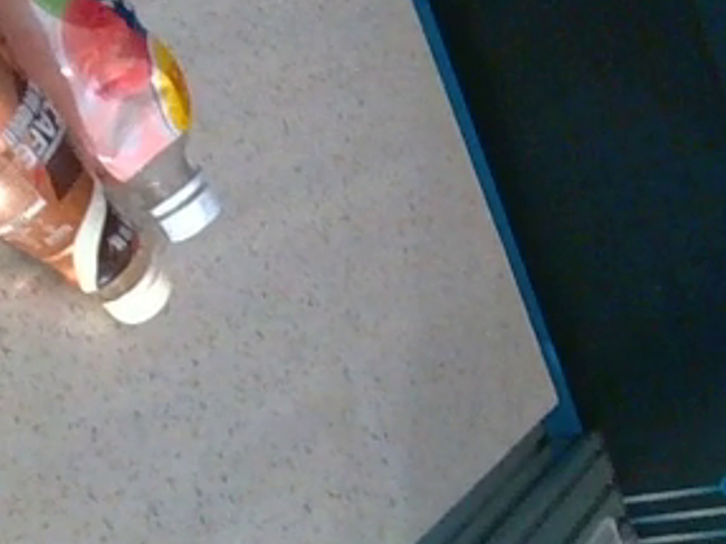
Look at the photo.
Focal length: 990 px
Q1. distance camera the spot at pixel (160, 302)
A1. The camera is 421 mm from the spot at pixel (160, 302).

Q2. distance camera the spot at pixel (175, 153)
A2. The camera is 423 mm from the spot at pixel (175, 153).

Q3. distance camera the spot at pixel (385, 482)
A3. The camera is 558 mm from the spot at pixel (385, 482).

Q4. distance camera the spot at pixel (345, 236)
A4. The camera is 591 mm from the spot at pixel (345, 236).

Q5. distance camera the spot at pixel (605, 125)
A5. The camera is 729 mm from the spot at pixel (605, 125).

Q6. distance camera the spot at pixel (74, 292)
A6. The camera is 419 mm from the spot at pixel (74, 292).

